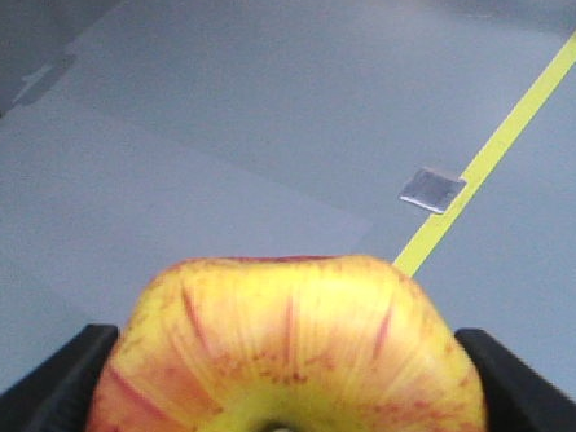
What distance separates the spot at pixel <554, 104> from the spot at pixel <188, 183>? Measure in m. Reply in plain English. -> The distance from the spot at pixel <554, 104> to the spot at pixel <188, 183> is 0.980 m.
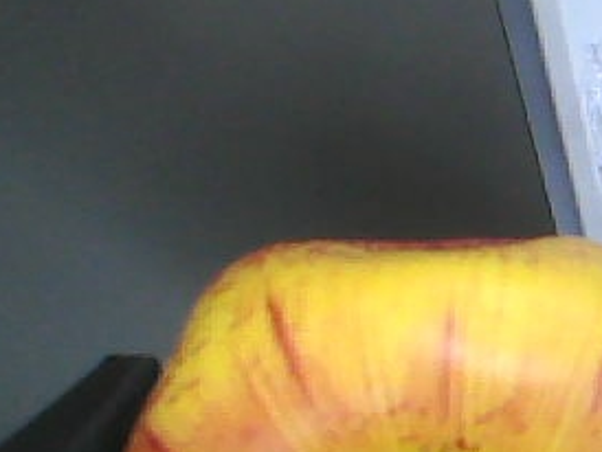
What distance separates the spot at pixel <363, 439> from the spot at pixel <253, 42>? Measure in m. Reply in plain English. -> The distance from the spot at pixel <363, 439> to the spot at pixel <253, 42> is 1.899 m.
